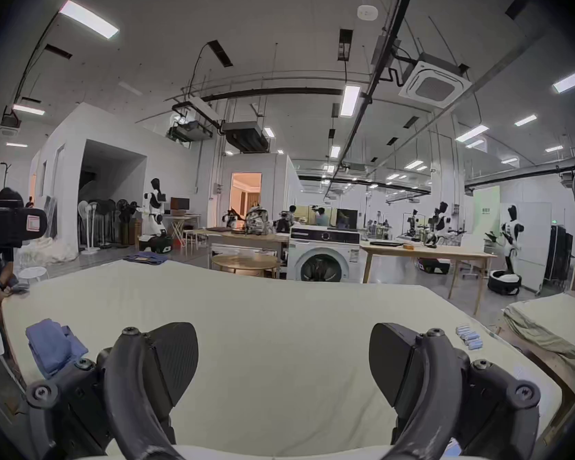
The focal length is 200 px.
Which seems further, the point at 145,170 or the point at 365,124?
the point at 365,124

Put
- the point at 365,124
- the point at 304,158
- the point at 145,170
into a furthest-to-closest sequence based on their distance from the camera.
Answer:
the point at 304,158
the point at 365,124
the point at 145,170

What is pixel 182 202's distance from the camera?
531.6 cm

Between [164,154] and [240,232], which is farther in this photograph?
[164,154]

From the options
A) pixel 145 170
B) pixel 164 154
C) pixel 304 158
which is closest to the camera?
pixel 145 170

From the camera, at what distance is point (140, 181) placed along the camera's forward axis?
13.708 feet

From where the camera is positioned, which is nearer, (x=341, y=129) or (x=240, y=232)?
(x=240, y=232)

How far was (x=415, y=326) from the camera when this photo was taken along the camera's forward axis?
588mm

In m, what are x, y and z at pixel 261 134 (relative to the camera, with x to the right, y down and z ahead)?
(-0.818, -3.079, 5.774)

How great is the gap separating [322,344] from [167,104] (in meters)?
8.780

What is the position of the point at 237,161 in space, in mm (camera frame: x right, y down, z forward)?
(-1807, -2503, 6690)

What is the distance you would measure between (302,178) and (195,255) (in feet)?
21.225

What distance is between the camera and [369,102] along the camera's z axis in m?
3.565

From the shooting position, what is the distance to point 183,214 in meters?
5.097

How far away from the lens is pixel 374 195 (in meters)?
8.116

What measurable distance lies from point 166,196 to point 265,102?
4.955 meters

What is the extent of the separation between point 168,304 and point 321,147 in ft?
31.778

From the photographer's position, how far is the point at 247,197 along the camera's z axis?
7.062m

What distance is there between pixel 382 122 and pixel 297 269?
8216 mm

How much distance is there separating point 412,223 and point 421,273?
2639mm

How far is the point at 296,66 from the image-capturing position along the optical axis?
14.166 feet

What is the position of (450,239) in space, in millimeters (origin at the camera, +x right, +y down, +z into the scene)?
(3638, 176, 3361)

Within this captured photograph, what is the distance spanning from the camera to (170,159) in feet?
16.511
